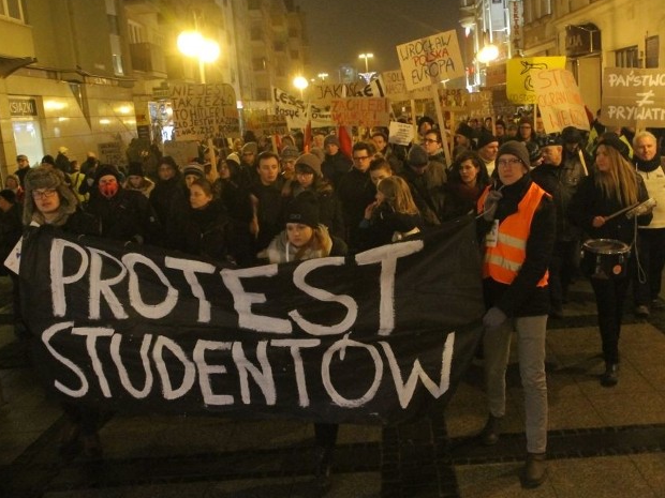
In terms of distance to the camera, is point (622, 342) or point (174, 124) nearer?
point (622, 342)

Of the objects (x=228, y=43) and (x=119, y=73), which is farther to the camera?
(x=228, y=43)

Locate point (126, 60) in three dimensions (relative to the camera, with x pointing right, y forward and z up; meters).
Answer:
(-7.77, 27.24, 7.11)

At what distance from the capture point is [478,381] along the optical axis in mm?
5790

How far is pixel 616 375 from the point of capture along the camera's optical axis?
5.54m

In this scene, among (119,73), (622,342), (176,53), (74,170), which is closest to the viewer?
(622,342)

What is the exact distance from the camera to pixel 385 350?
4080 millimetres

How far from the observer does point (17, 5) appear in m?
18.5

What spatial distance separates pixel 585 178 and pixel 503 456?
8.99 ft

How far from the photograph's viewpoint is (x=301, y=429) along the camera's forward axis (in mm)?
5131

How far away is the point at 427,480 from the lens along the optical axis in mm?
4279

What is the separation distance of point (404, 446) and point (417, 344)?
1035 millimetres

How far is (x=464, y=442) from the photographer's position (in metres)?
4.72

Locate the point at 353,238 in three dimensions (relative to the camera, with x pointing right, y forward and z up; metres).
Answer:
(0.19, 6.60, 0.10)

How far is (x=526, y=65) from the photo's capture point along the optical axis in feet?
50.5

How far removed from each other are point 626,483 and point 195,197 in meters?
3.86

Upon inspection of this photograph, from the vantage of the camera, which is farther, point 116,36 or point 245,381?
point 116,36

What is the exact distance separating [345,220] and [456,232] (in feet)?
12.9

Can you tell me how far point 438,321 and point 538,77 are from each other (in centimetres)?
562

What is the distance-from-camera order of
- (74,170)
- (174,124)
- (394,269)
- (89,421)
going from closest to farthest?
(394,269) → (89,421) → (174,124) → (74,170)

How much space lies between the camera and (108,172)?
302 inches

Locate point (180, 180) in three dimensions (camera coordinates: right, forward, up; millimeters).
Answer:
(-1738, 8269, 786)

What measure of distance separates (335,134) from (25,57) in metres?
8.93
